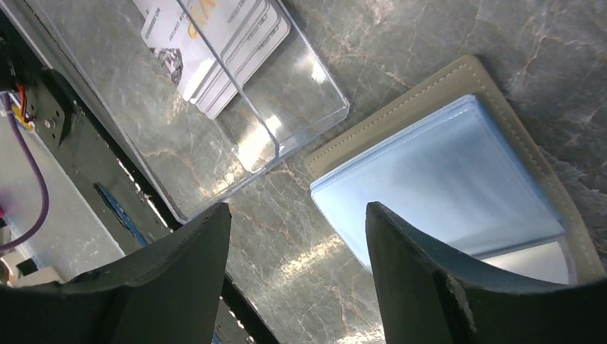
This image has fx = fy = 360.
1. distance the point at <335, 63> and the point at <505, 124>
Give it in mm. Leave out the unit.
81
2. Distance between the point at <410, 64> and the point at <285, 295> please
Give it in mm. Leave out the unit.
195
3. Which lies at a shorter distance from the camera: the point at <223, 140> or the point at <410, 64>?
point at <410, 64>
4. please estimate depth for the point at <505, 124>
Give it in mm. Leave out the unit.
144
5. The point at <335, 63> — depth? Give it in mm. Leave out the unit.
176
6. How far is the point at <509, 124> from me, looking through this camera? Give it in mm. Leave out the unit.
144
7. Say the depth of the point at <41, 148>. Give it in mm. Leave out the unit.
429
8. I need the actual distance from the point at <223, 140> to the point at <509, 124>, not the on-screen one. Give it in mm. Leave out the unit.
172
